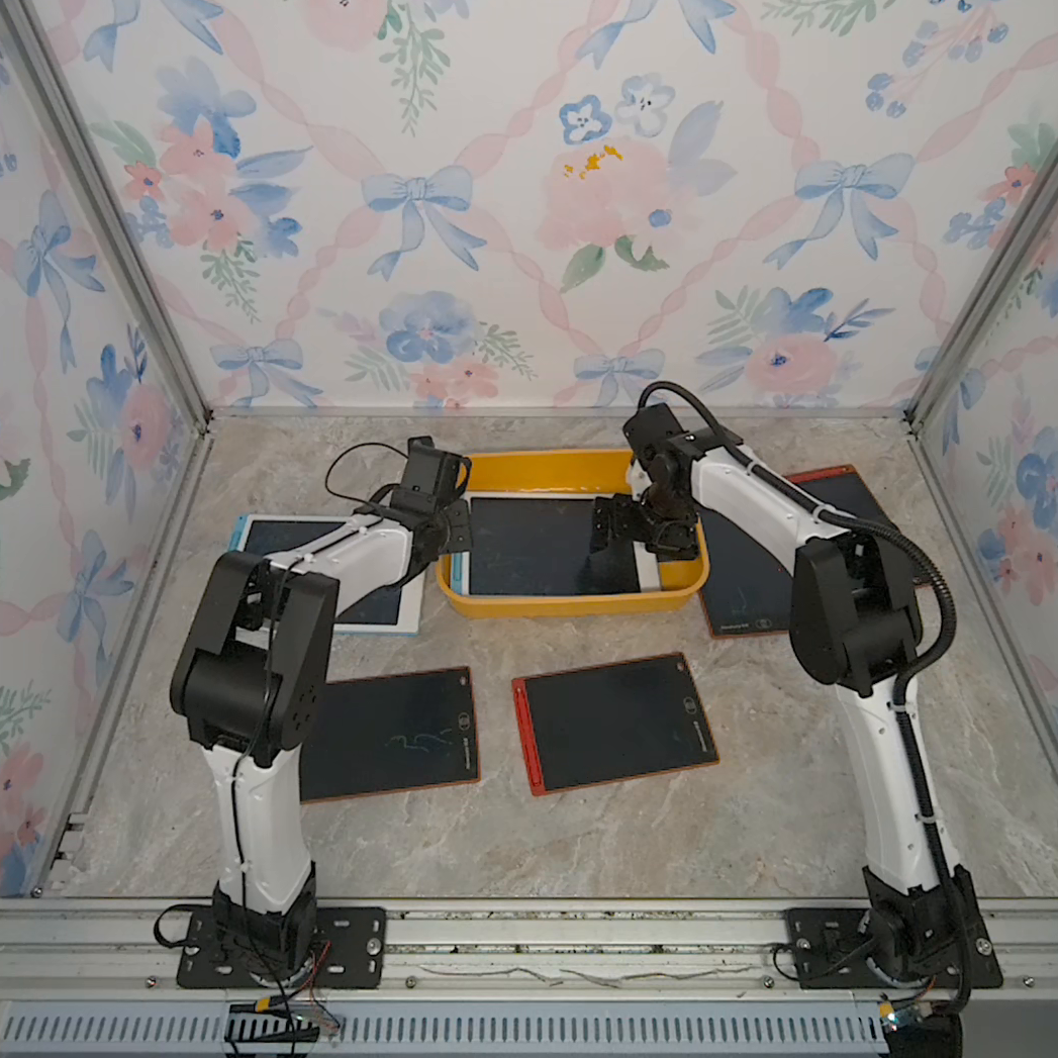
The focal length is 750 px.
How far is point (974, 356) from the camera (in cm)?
112.9
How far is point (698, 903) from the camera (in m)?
0.792
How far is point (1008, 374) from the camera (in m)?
1.064
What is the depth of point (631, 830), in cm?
83.2
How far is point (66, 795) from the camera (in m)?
0.900
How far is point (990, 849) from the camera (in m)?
0.821
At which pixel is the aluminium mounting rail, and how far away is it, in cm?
(443, 953), 76.8 cm
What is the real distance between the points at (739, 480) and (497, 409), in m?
0.590
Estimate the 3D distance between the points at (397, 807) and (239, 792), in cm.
31.6
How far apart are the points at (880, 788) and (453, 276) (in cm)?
80.7
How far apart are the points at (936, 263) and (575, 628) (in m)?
0.717
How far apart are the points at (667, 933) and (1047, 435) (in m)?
0.776
